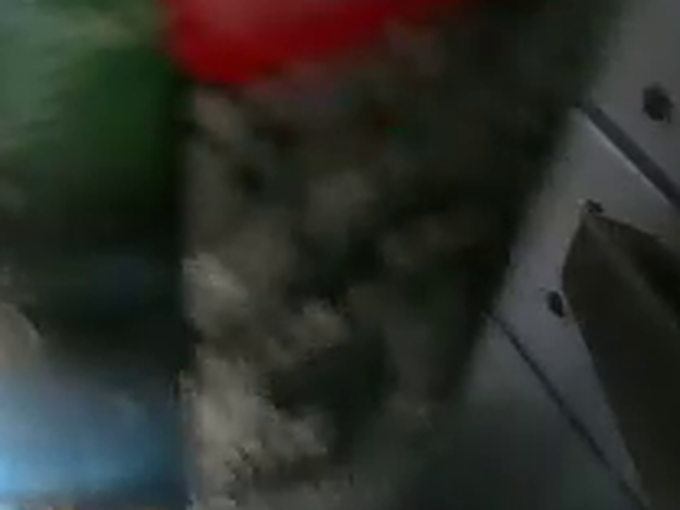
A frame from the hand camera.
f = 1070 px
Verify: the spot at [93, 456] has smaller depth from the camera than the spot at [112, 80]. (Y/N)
N

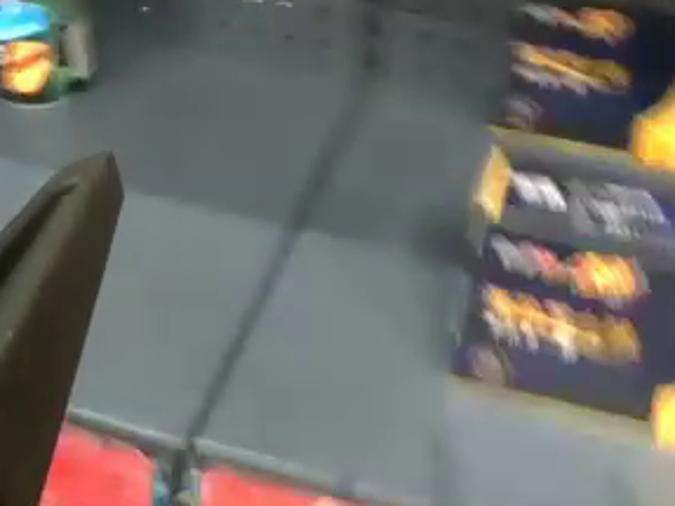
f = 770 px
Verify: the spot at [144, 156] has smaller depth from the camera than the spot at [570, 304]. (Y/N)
N

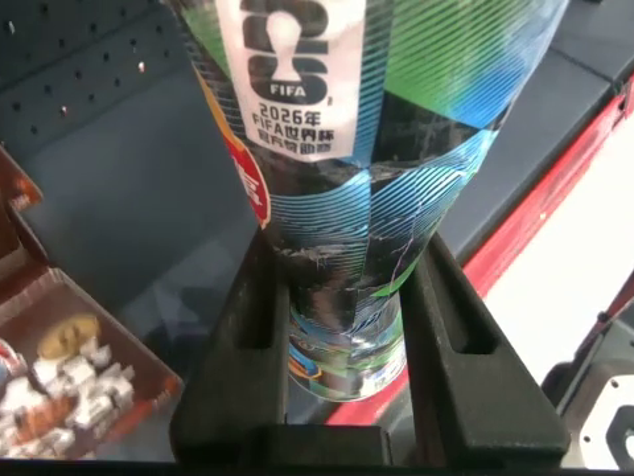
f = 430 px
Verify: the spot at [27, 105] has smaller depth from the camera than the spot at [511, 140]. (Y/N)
Y

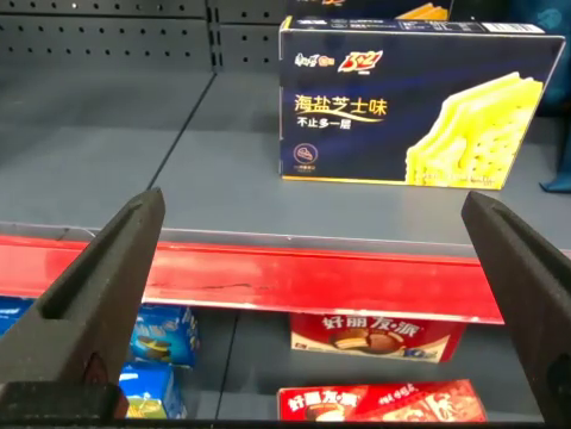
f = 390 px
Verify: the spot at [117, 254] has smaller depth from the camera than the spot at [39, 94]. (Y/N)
Y

